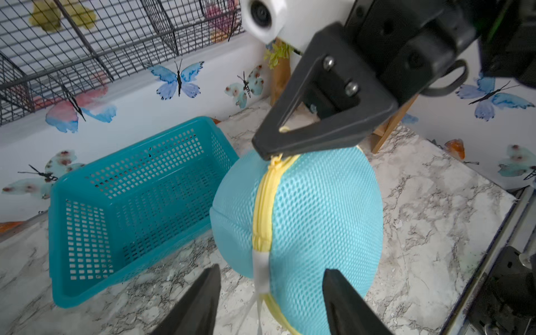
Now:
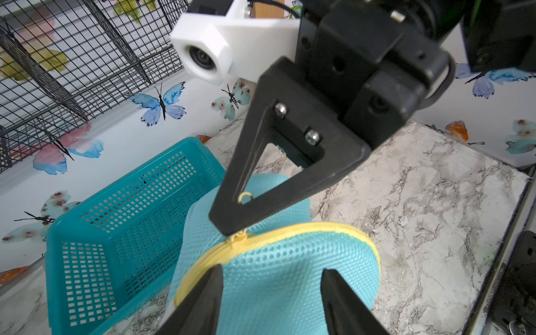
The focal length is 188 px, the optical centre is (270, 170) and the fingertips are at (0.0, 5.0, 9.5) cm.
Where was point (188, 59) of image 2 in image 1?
[248, 14]
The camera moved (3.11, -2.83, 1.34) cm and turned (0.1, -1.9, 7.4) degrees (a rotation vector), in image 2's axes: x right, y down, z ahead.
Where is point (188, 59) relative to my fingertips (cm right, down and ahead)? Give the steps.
In image 1: (248, 14)
Lens distortion: small
With the camera's turn undone = (248, 14) rotated by (-0.1, 1.9, -7.4) degrees = (235, 19)
Shift in x = 235 - 188 = 47 px
Pixels from centre = 235 - 270 = -35 px
Depth = (focal length × move right - pixels from centre × move ahead) / shift = (188 × 3.11 - (-35) × 1.34) / 47 = (584.68 - (-46.9)) / 47 = 631.58 / 47 = 13.4 cm
Right of the camera ≈ -5.9 cm
Down from the camera ≈ -7.5 cm
Offset = (right, down, depth) - fingertips = (-5.9, -7.5, 13.4) - (0.0, 5.0, 9.5) = (-5.9, -12.5, 3.9) cm
Would the fingertips close on that exact spot? no
